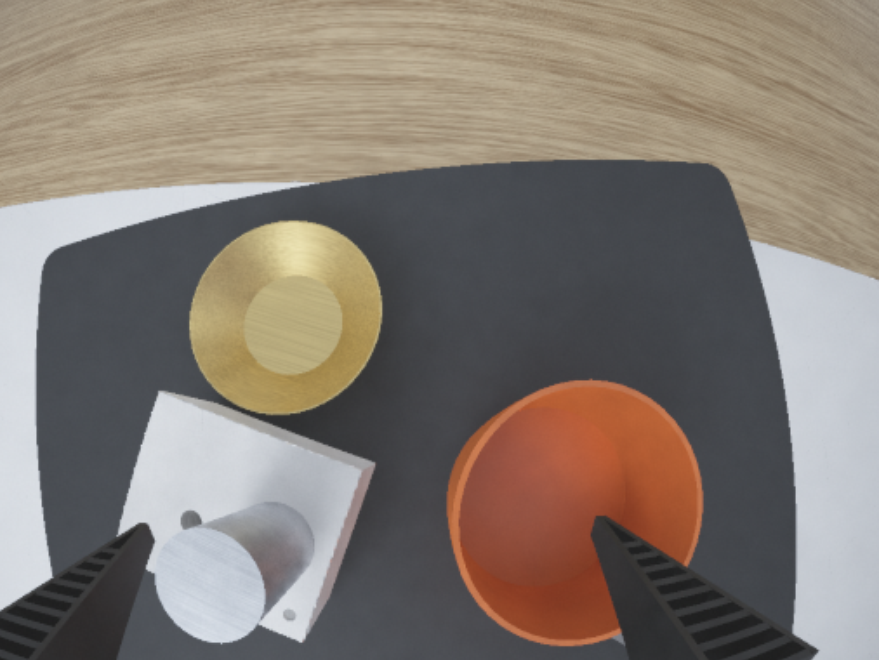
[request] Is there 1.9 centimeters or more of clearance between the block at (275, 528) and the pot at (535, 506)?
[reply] Yep
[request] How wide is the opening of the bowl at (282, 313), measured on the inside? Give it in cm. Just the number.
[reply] 10.6
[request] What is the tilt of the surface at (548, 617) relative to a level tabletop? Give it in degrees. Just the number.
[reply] 88
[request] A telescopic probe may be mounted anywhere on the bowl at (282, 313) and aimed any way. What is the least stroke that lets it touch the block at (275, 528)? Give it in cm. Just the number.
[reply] 0.5
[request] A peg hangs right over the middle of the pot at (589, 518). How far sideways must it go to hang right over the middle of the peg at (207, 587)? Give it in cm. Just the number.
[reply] 13.1
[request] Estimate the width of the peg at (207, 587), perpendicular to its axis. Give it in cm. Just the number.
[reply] 3.6
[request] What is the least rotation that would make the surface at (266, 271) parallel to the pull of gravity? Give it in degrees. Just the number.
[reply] 45
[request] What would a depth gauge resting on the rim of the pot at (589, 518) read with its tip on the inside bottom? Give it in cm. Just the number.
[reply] 7.3
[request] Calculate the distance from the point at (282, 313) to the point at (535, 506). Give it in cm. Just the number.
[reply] 18.1
